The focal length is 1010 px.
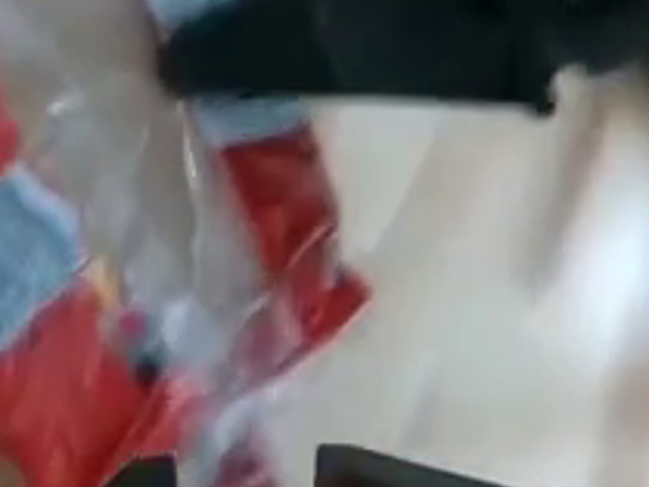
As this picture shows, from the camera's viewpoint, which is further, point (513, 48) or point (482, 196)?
point (482, 196)

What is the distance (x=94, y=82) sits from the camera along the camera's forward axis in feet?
0.69

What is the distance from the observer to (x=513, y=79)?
0.714 feet

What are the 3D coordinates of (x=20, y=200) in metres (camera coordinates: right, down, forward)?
(-0.061, -0.009, 0.195)

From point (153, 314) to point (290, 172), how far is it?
49 mm

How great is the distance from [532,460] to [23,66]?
0.957 feet

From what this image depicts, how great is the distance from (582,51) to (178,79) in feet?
0.26

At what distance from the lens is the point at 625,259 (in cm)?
55.8

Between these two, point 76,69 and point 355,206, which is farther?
point 355,206

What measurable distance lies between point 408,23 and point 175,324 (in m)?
0.08

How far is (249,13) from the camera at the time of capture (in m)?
0.21

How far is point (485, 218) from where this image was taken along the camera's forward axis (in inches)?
18.43

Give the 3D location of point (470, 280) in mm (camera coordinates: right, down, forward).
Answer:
(59, 16, 440)

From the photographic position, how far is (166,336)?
21.1 cm

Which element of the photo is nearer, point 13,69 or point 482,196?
point 13,69

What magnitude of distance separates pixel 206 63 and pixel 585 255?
0.35m

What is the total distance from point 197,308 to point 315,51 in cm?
6.0

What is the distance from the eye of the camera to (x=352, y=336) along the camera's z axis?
367 millimetres

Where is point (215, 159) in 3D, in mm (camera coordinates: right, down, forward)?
(-25, -19, 226)

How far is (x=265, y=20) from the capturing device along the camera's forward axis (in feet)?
0.70

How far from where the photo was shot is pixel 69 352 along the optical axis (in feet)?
0.64
